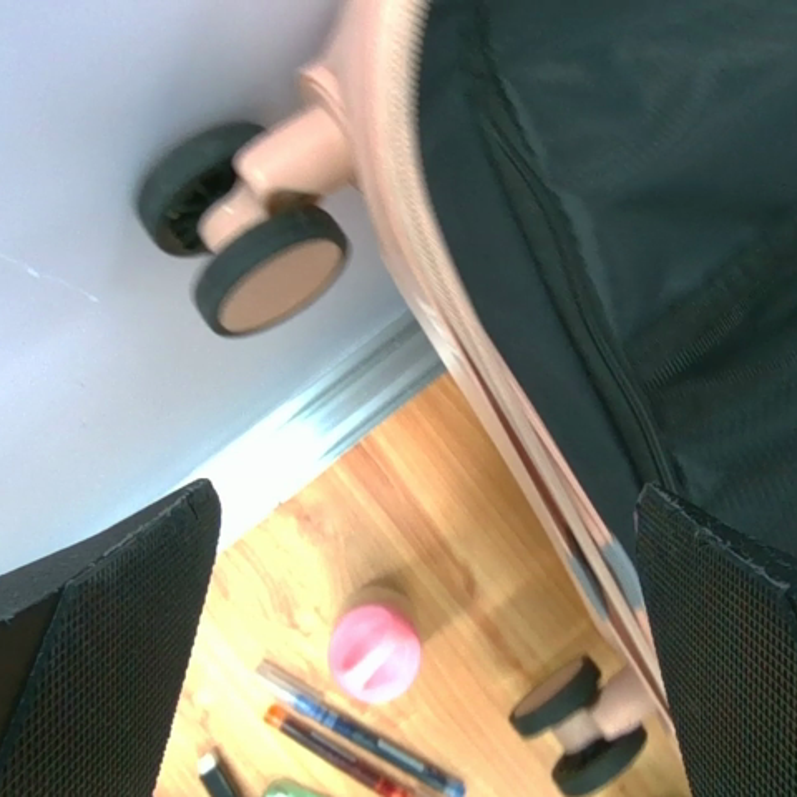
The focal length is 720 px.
If the image were rotated a full 360 degrees, which side would the caster wheel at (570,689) be on, left or right?
Answer: right
Which direction, right or left as seen by the camera, moves the caster wheel horizontally farther from the luggage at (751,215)?
Answer: left
The luggage gets reached by a sideways scan starting at the image centre if the scan goes which way, left or right?
Answer: right
